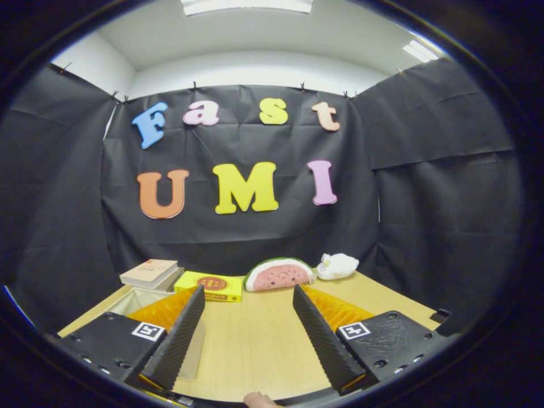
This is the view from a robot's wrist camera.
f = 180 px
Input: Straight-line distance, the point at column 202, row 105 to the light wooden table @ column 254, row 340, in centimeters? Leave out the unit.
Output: 146.8
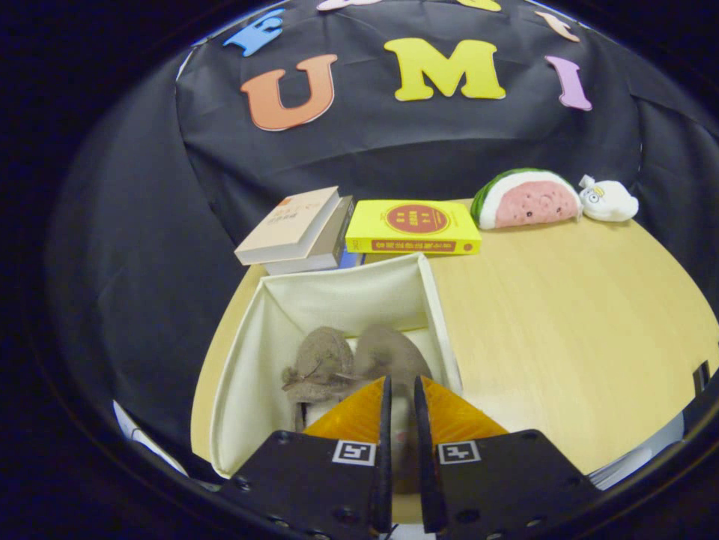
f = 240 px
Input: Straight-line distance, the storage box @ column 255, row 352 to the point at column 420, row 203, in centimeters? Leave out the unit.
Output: 48.9
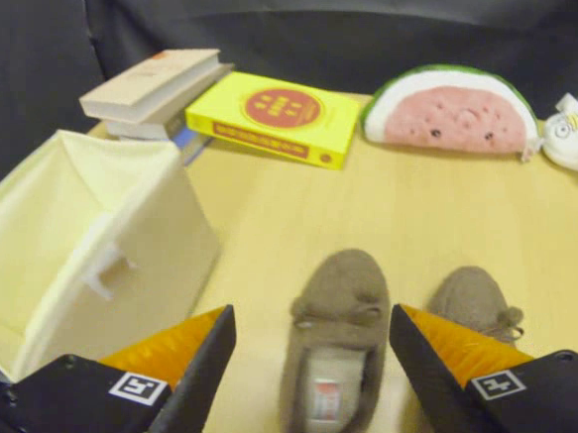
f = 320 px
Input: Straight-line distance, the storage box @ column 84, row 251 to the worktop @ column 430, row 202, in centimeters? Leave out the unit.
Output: 39.4
